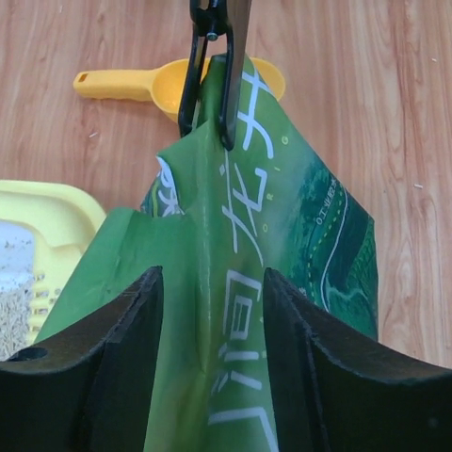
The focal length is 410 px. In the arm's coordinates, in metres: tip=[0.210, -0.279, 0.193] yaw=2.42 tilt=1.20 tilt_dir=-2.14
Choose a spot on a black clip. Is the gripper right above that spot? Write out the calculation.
Black clip: at (218, 21)
Where the gripper would land: (212, 277)
Gap right in the image: about 0.012 m
Gap up in the image: about 0.084 m
Image right, in the arm's axes = (cos(yaw), sin(yaw)) = (cos(2.42), sin(2.42)) = (-0.751, 0.661)
Image up, in the arm's axes = (-sin(yaw), cos(yaw)) = (-0.661, -0.751)
Move = gap right * image right + gap up * image up = 0.012 * (-0.751, 0.661) + 0.084 * (-0.661, -0.751) = (-0.065, -0.055) m
Target = tip + move = (0.210, -0.279) + (-0.065, -0.055) = (0.145, -0.334) m
Distance to move = sqrt((-0.065)^2 + (-0.055)^2) = 0.085 m
Lined up (within 0.02 m)? 0.085 >= 0.02, so no
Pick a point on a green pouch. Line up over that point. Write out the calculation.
Green pouch: at (249, 207)
Where the gripper would land: (212, 277)
Gap right in the image: about 0.009 m
Gap up in the image: about 0.032 m
Image right, in the arm's axes = (cos(yaw), sin(yaw)) = (cos(2.42), sin(2.42)) = (-0.751, 0.661)
Image up, in the arm's axes = (-sin(yaw), cos(yaw)) = (-0.661, -0.751)
Move = gap right * image right + gap up * image up = 0.009 * (-0.751, 0.661) + 0.032 * (-0.661, -0.751) = (-0.028, -0.018) m
Target = tip + move = (0.210, -0.279) + (-0.028, -0.018) = (0.182, -0.297) m
Distance to move = sqrt((-0.028)^2 + (-0.018)^2) = 0.033 m
Lined up before the move (within 0.02 m)? 0.033 >= 0.02, so no
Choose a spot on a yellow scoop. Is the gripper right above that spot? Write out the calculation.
Yellow scoop: at (154, 85)
Where the gripper would land: (212, 277)
Gap right in the image: about -0.107 m
Gap up in the image: about 0.195 m
Image right, in the arm's axes = (cos(yaw), sin(yaw)) = (cos(2.42), sin(2.42)) = (-0.751, 0.661)
Image up, in the arm's axes = (-sin(yaw), cos(yaw)) = (-0.661, -0.751)
Move = gap right * image right + gap up * image up = -0.107 * (-0.751, 0.661) + 0.195 * (-0.661, -0.751) = (-0.049, -0.217) m
Target = tip + move = (0.210, -0.279) + (-0.049, -0.217) = (0.161, -0.496) m
Distance to move = sqrt((-0.049)^2 + (-0.217)^2) = 0.222 m
Lined up (within 0.02 m)? 0.222 >= 0.02, so no
